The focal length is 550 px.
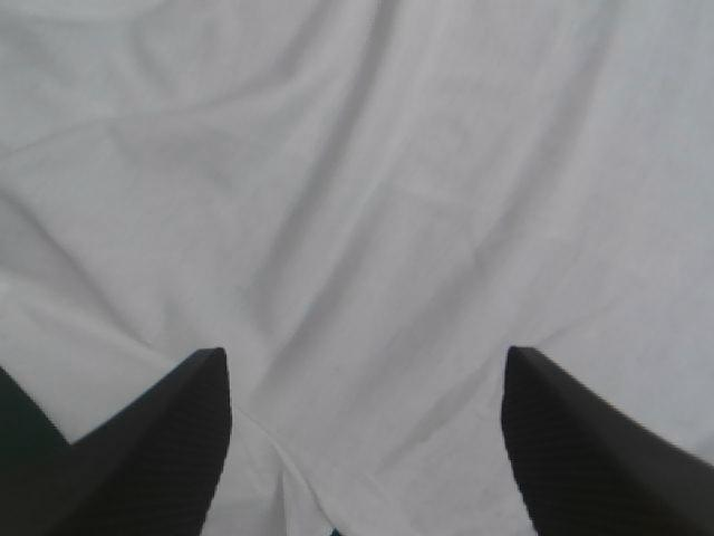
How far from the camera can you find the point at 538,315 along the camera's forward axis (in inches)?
9.31

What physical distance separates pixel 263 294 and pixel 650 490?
0.653ft

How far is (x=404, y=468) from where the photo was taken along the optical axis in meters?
0.248

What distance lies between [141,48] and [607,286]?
9.06 inches

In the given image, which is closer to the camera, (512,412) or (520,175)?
(512,412)

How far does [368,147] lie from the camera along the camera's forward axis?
24.3cm

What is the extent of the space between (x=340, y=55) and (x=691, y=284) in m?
0.174

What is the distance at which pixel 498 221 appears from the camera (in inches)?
9.37

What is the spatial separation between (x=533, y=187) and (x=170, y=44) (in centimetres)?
17.4

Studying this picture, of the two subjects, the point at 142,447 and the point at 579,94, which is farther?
the point at 579,94

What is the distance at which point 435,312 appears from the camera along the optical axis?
244 mm

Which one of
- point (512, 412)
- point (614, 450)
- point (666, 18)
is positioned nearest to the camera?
point (614, 450)

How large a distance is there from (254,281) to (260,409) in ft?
0.190

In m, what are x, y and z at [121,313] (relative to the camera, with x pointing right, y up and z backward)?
(-0.109, -0.033, -0.258)

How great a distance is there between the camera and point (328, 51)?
0.243m

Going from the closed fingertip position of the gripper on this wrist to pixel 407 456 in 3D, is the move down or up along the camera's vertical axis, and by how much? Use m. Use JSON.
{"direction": "down", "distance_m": 0.063}

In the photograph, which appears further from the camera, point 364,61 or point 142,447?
point 364,61

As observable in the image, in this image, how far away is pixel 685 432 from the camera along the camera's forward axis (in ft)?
0.766

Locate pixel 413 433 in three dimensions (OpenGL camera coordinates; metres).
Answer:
(0.025, -0.086, -0.247)

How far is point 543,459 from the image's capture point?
0.099 metres

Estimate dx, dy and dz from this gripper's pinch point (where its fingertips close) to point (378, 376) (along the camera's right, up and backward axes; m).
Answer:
(0.009, -0.028, -0.125)

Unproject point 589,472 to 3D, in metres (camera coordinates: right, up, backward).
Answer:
(0.034, -0.034, -0.081)

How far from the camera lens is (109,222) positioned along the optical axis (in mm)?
256

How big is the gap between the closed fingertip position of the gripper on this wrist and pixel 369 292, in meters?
0.125

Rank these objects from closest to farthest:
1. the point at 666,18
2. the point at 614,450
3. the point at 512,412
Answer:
1. the point at 614,450
2. the point at 512,412
3. the point at 666,18

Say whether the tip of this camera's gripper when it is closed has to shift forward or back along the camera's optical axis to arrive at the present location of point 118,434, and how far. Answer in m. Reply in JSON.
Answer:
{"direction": "back", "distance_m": 0.038}

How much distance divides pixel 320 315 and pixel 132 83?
0.450 feet
